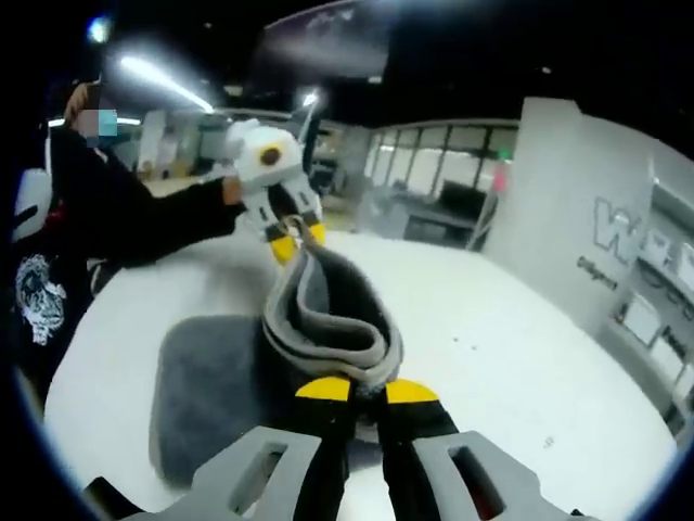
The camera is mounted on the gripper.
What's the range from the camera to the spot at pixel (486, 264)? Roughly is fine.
About 0.8 meters.

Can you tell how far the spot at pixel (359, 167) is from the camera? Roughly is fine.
Looks like 5.9 meters.

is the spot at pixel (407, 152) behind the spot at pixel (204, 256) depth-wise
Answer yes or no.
Yes.

